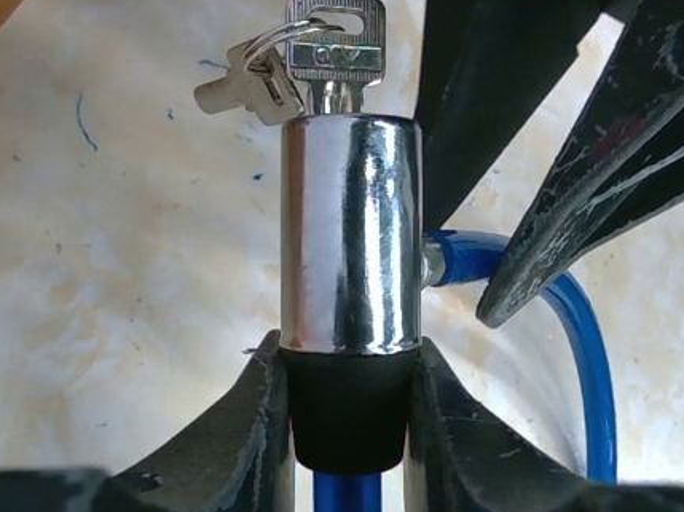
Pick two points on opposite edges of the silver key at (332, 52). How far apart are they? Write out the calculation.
Actual size ≈ 1.8 cm
Opposite edges: (286, 52), (385, 52)
Size in pixels = 385 - 286 = 99 px
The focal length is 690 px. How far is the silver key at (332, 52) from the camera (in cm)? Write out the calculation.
Depth = focal length × actual size / size in pixels = 690 × 1.8 / 99 = 12.5 cm
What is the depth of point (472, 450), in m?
0.09
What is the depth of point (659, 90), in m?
0.11
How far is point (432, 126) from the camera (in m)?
0.15
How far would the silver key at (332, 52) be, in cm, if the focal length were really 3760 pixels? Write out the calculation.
Depth = focal length × actual size / size in pixels = 3760 × 1.8 / 99 = 68.4 cm
